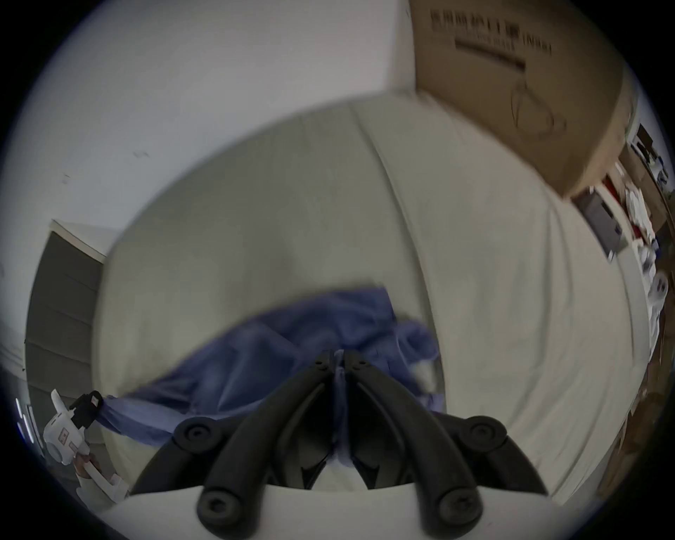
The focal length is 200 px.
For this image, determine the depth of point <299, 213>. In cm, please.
24.5 cm.
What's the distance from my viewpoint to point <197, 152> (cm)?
It's 44.8 cm away.
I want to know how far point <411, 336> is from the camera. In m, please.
Close to 0.159 m.
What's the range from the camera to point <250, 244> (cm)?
Around 24.1 cm.
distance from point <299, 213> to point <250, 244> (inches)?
They're about 3.0 in apart.
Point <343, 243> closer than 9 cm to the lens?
No
